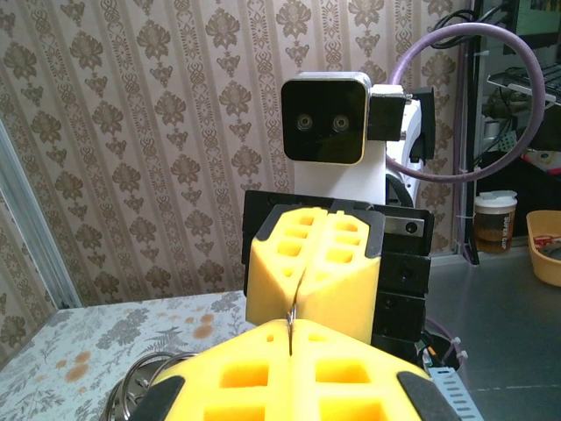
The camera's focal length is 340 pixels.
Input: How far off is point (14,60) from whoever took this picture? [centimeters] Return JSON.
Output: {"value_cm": 69.5}
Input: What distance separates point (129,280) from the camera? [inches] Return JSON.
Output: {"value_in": 35.1}
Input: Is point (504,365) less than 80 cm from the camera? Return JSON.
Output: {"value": true}
